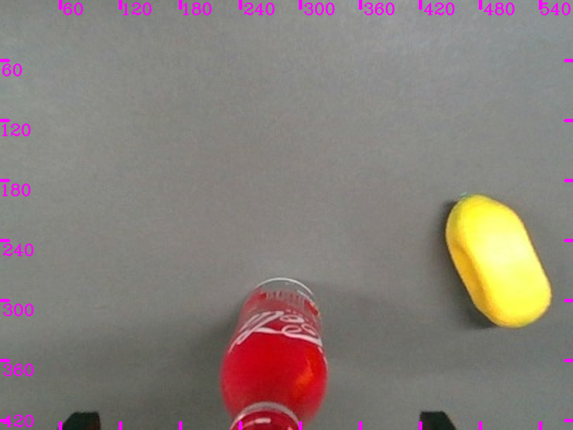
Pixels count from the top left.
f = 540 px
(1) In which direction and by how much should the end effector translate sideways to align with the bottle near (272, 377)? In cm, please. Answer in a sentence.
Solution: Measured sideways from the fingers, the position of the bottle near (272, 377) is 0.3 cm to the right.
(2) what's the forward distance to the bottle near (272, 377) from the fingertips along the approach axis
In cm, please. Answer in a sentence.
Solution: The remaining forward travel before the fingers are even with the bottle near (272, 377) is 6.6 cm.
